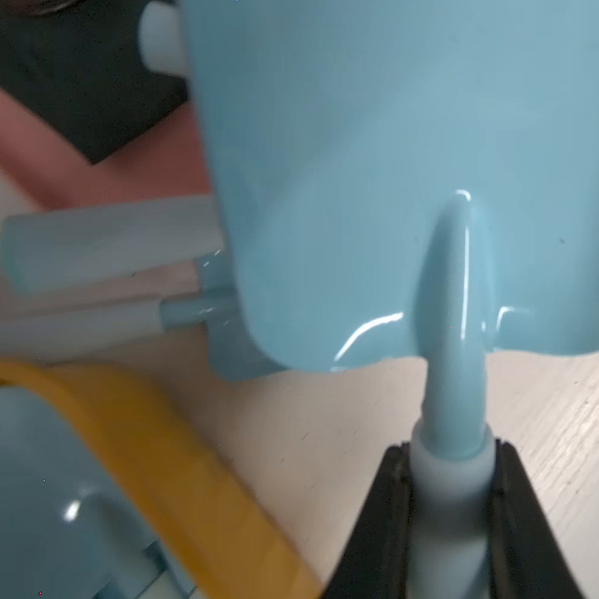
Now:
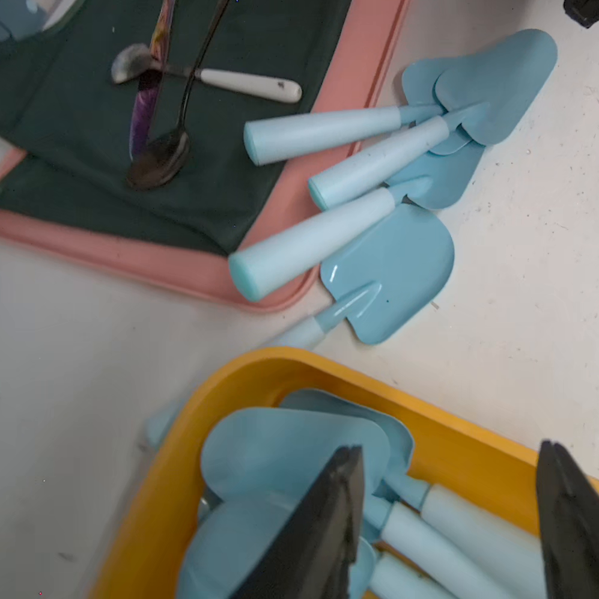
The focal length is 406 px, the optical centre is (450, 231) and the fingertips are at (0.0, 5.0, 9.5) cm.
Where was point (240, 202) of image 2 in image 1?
[131, 97]
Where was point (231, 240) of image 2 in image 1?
[96, 145]
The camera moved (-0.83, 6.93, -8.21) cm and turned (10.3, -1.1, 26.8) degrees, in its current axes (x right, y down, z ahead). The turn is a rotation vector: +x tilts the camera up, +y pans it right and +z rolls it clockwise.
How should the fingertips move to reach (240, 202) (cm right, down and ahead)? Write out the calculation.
In image 1: (131, 97)
Lens distortion: small
With the camera's turn undone = (131, 97) rotated by (-10.3, 1.1, -26.8) degrees = (137, 323)
Parallax in y = 323 - 202 = 121 px
Pixels from centre = 323 - 231 = 92 px
Depth = (focal length * move down - pixels from centre * move ahead) / parallax = (406 * 6.93 - 92 * (-8.21)) / 121 = (2813.58 - (-755.32)) / 121 = 3568.9 / 121 = 29.5 cm
Right of the camera = (x - centre x) * depth / focal length = (240 - 450) * 29.5 / 406 = -15.3 cm
Down from the camera = (y - centre y) * depth / focal length = (202 - 231) * 29.5 / 406 = -2.1 cm
Offset = (right, down, depth) - fingertips = (-15.3, -2.1, 29.5) - (0.0, 5.0, 9.5) = (-15.3, -7.1, 20.0) cm
Is that point where the fingertips would close? no
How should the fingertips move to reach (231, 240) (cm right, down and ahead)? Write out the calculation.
In image 1: (96, 145)
Lens distortion: small
With the camera's turn undone = (96, 145) rotated by (-10.3, 1.1, -26.8) degrees = (120, 383)
Parallax in y = 383 - 240 = 143 px
Pixels from centre = 383 - 231 = 152 px
Depth = (focal length * move down - pixels from centre * move ahead) / parallax = (406 * 6.93 - 152 * (-8.21)) / 143 = (2813.58 - (-1247.92)) / 143 = 4061.5 / 143 = 28.4 cm
Right of the camera = (x - centre x) * depth / focal length = (231 - 450) * 28.4 / 406 = -15.3 cm
Down from the camera = (y - centre y) * depth / focal length = (240 - 231) * 28.4 / 406 = 0.6 cm
Offset = (right, down, depth) - fingertips = (-15.3, 0.6, 28.4) - (0.0, 5.0, 9.5) = (-15.3, -4.4, 18.9) cm
Is that point where the fingertips would close? no
